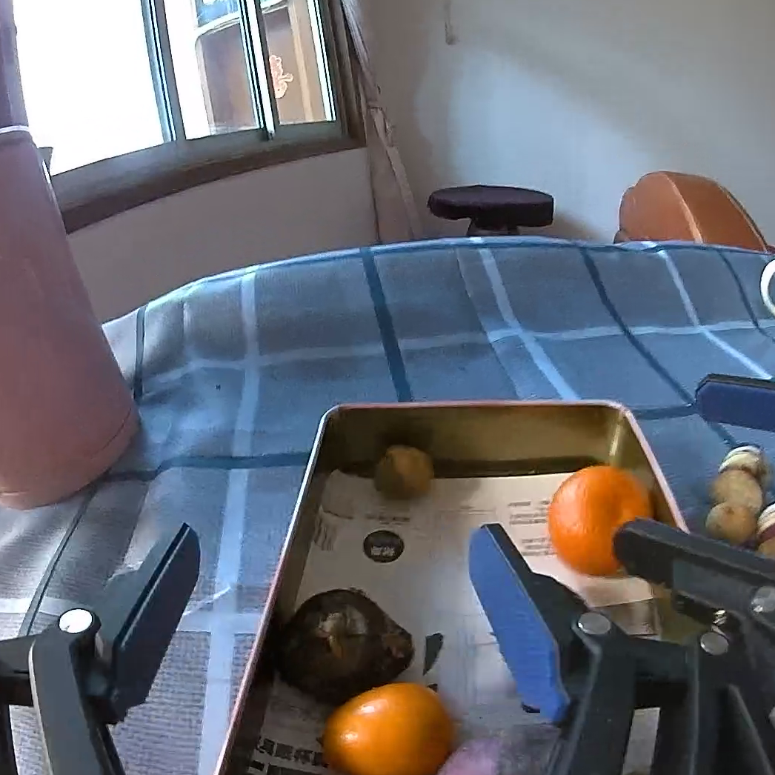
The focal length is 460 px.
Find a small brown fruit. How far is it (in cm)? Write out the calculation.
Pixel: (407, 468)
Edges: (375, 468), (432, 478)
Span in the image = √((432 − 375)² + (478 − 468)²) = 58 px
True span ≈ 2.7 cm
Distance from the camera = focal length × true span / span in the image = 460 × 2.7 / 58 = 21.4 cm
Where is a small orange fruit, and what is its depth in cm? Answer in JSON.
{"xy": [394, 733], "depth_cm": 10.3}
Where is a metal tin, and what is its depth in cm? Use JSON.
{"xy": [484, 438], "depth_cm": 21.6}
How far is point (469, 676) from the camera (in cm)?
14.1
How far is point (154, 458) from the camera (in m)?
0.274
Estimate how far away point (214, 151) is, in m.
1.327
